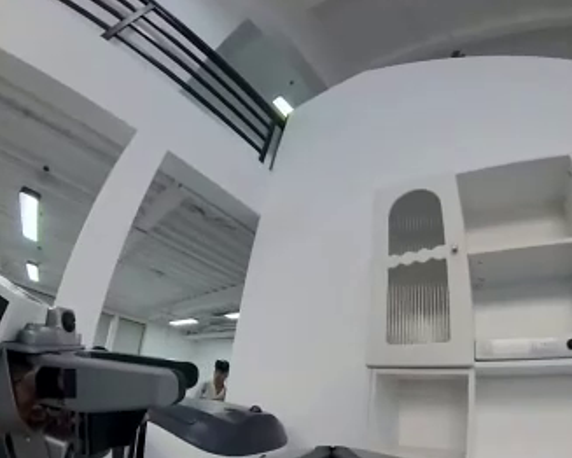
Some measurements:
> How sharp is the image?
The image is somewhat soft and low in detail.
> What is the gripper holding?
Nothing that can be seen
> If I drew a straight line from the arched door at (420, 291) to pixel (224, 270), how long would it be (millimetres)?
about 2905 mm
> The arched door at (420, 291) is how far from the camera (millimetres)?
about 658 mm
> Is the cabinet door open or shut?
The cabinet door is shut.
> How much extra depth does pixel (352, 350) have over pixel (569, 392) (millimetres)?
about 576 mm
